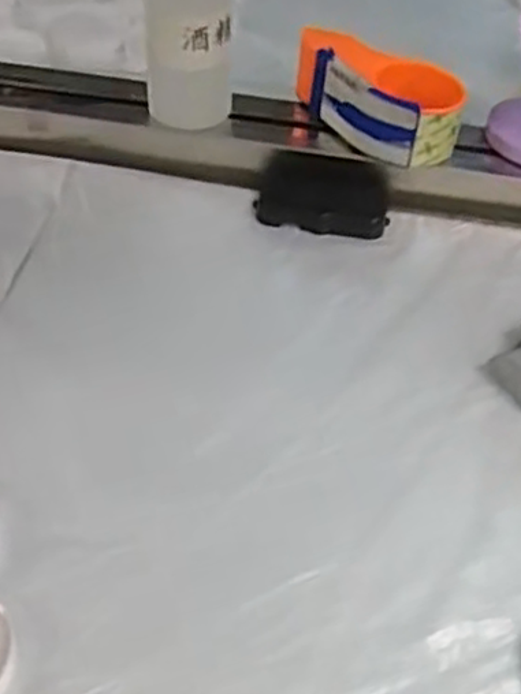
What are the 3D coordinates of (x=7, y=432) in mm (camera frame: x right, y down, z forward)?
(-159, 53, 578)

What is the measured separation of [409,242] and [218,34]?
0.23m

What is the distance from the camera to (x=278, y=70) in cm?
100.5

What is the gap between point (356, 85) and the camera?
71.6cm

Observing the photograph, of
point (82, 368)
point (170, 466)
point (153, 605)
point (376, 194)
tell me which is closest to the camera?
point (153, 605)

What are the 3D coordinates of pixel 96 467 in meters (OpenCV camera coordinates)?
(-0.101, 0.075, 0.565)

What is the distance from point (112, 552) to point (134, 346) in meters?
0.16

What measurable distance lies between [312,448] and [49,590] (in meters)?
0.18

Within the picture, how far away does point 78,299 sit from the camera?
0.66 metres

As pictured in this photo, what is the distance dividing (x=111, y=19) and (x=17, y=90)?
0.25 metres

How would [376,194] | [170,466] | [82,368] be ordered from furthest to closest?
1. [376,194]
2. [82,368]
3. [170,466]

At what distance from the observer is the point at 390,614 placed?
0.50 m

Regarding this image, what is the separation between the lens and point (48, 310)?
652mm

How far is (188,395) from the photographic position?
60.1cm

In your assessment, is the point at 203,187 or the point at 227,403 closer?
the point at 227,403

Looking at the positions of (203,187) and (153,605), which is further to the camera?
(203,187)

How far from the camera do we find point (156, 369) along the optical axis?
61.7 cm

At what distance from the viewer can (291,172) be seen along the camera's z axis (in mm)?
755

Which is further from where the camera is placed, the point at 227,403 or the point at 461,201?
the point at 461,201

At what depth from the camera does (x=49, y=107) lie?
76.0 centimetres

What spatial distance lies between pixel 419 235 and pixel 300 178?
0.373 feet

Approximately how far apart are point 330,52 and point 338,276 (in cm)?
19.5

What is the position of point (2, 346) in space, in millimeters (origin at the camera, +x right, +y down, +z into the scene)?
(-178, -1, 630)
